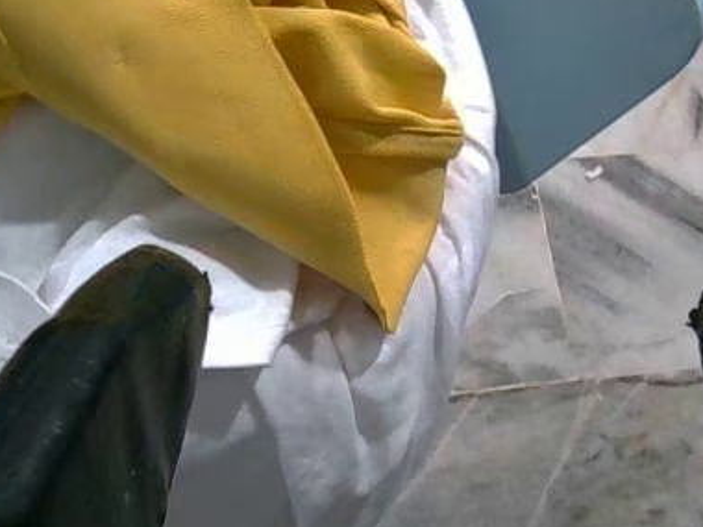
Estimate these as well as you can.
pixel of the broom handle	not in the image
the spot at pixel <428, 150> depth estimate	278 mm
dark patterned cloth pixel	not found
